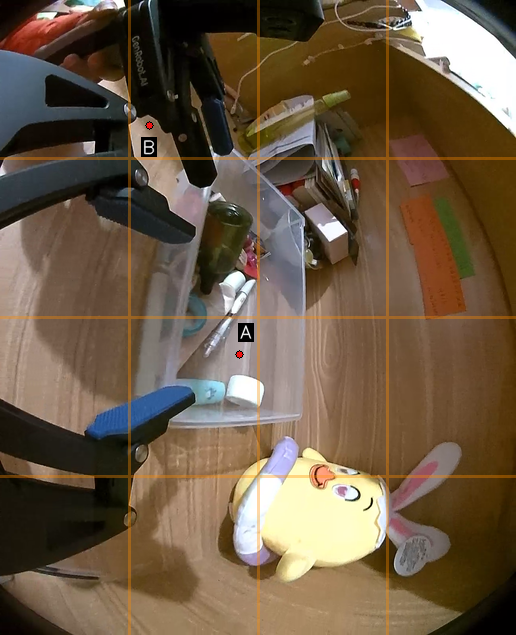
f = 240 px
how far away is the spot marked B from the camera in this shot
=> 22.2 centimetres.
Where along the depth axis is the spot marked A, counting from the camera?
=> 29.0 centimetres.
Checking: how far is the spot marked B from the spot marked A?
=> 31.7 centimetres.
